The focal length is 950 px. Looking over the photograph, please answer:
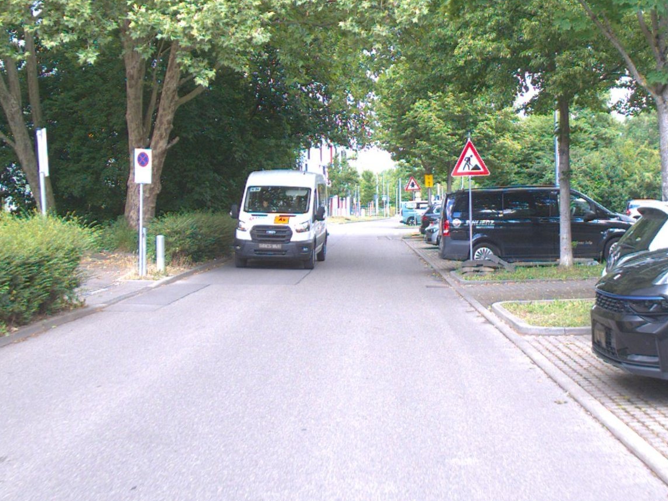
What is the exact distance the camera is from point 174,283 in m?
19.5

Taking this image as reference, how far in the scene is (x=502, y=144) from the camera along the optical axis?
1805 inches

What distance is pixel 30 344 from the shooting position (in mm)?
10865

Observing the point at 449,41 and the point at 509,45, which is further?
the point at 449,41

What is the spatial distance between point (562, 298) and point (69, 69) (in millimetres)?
21683

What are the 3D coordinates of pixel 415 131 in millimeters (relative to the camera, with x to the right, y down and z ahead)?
(4278, -5926, 49172)

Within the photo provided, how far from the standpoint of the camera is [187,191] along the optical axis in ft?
110

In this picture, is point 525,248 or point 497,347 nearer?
point 497,347

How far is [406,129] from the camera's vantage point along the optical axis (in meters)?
48.7

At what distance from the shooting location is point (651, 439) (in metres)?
6.20

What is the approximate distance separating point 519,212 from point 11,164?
17038mm

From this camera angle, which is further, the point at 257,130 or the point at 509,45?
the point at 257,130

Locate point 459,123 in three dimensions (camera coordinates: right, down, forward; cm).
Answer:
(629, -607, 4674)

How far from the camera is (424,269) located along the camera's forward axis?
2357cm

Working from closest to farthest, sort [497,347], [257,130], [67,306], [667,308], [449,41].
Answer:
[667,308]
[497,347]
[67,306]
[449,41]
[257,130]

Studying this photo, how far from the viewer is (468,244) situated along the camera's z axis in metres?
22.2

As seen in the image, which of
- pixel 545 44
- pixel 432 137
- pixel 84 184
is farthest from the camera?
pixel 432 137

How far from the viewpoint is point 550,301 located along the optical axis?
1421 centimetres

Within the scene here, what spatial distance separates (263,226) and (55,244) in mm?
11731

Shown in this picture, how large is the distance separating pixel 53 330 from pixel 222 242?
14.8 meters

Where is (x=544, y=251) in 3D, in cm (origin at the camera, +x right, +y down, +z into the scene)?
(497, 3, 2212)

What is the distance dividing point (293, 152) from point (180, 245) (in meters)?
19.2

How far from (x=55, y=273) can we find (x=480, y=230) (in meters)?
12.2
